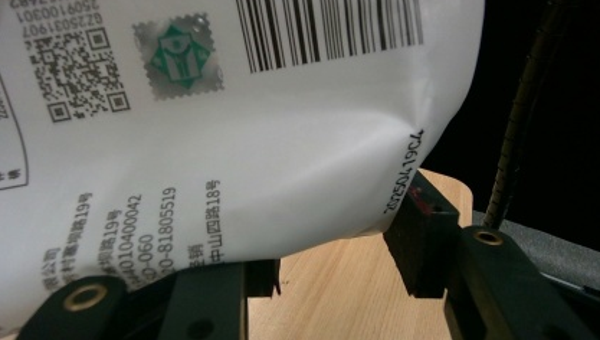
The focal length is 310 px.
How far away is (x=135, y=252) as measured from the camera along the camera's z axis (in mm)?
61

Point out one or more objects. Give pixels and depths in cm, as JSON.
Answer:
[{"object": "pouch", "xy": [272, 140], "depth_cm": 6.6}]

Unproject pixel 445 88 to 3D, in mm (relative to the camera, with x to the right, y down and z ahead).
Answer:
(30, -17, 64)

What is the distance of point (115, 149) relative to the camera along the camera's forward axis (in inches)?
2.72

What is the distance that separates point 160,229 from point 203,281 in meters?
0.014

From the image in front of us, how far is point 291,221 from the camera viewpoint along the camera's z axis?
0.064 m

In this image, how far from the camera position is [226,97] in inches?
2.63

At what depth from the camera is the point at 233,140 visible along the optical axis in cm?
6.7

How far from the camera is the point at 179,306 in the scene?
2.10 inches

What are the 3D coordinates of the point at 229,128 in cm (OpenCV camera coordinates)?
(-1.5, -0.9, 6.8)

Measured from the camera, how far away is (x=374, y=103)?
0.213 ft

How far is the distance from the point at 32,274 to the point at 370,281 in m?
0.200

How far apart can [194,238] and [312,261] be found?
0.183 meters

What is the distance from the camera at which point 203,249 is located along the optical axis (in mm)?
62
